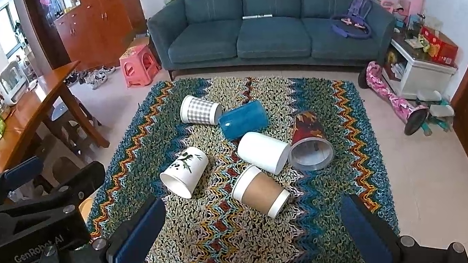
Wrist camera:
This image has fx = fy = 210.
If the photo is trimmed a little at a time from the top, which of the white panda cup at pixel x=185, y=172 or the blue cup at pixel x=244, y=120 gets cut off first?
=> the blue cup
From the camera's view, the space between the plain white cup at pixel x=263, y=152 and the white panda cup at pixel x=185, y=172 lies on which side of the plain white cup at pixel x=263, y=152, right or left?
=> left
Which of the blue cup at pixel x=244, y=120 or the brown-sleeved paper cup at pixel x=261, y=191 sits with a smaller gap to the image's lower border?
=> the brown-sleeved paper cup
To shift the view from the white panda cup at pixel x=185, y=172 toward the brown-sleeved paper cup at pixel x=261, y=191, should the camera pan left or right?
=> right
